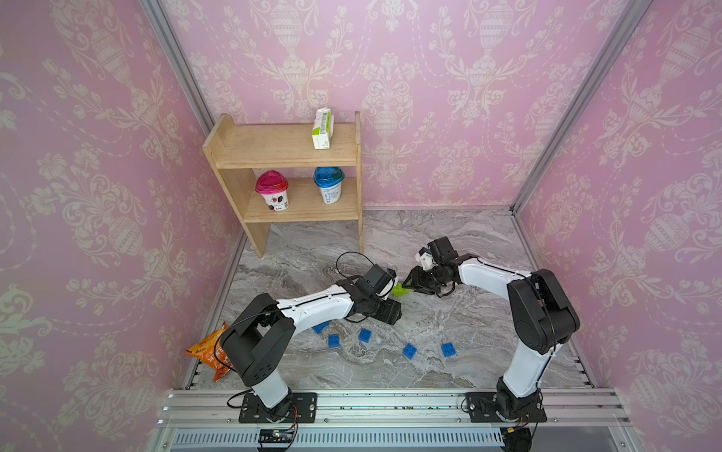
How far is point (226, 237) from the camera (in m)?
1.105
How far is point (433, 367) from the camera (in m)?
0.820
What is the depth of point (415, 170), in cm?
110.9
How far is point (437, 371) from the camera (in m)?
0.813
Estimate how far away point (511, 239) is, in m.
1.122
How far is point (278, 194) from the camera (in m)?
0.868
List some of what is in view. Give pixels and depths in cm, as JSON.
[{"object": "pink lid yogurt cup", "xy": [272, 184], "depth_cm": 84.7}, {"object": "blue small lego", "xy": [365, 335], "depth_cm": 86.3}, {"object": "blue small lego", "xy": [409, 350], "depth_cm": 83.4}, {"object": "blue small lego", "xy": [333, 340], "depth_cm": 85.5}, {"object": "blue small lego", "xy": [449, 350], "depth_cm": 83.5}, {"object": "wooden two-tier shelf", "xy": [227, 141], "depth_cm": 80.1}]
